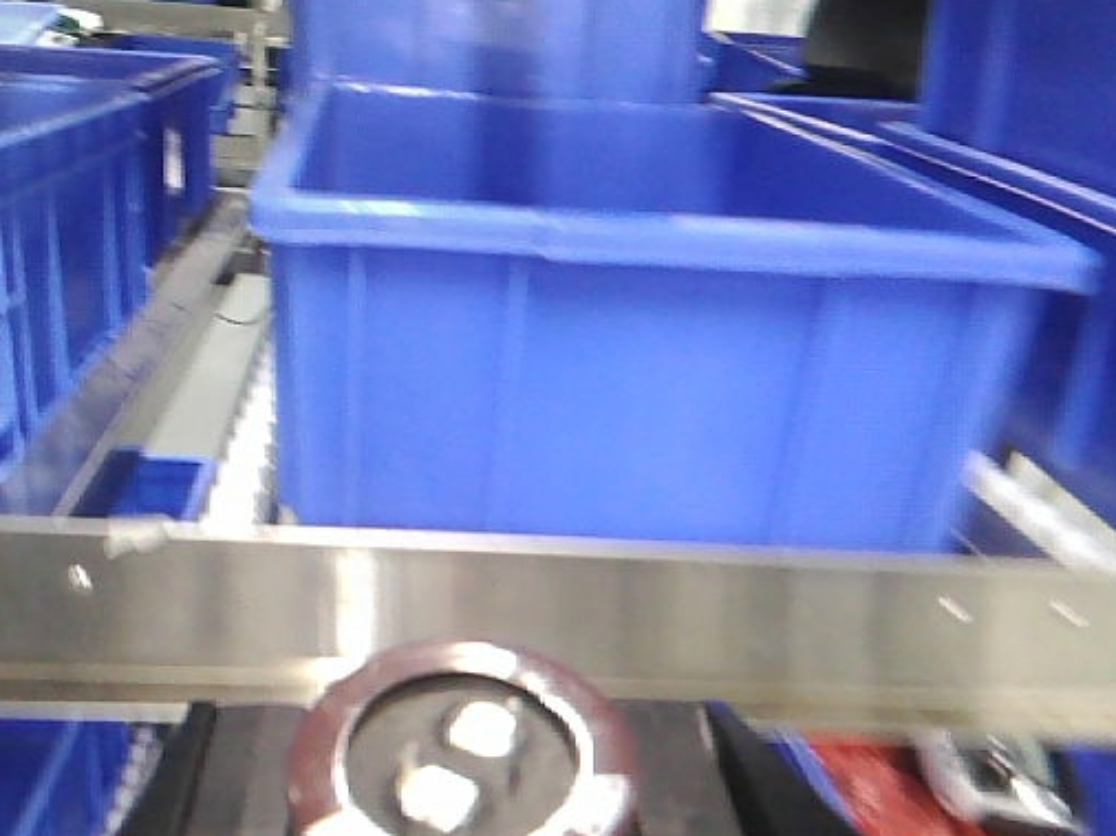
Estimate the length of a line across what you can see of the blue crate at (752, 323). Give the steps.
Actual size ≈ 32.8 cm
Edge pixels: (278, 302), (1027, 336)
Apparent size = √((1027 - 278)² + (336 - 302)²) = 750 px
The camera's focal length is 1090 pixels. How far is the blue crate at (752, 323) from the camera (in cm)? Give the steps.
Distance from the camera = focal length · actual size / apparent size = 1090 · 32.8 / 750 = 47.7 cm
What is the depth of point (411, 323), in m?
0.470
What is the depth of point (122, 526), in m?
0.480
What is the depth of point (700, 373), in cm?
49.1
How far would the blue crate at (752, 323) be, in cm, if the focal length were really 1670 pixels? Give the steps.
Distance from the camera = focal length · actual size / apparent size = 1670 · 32.8 / 750 = 73.0 cm
